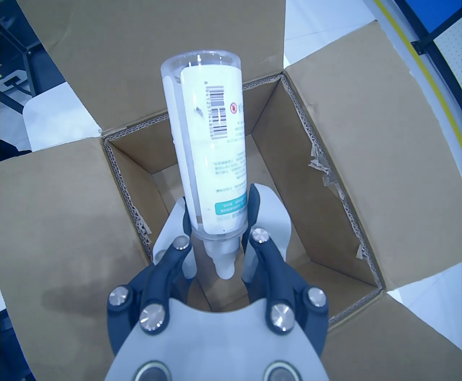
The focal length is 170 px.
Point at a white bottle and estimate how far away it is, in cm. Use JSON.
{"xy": [209, 144], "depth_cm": 8.3}
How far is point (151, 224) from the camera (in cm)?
21.0
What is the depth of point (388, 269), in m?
0.18
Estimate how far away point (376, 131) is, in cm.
18.1
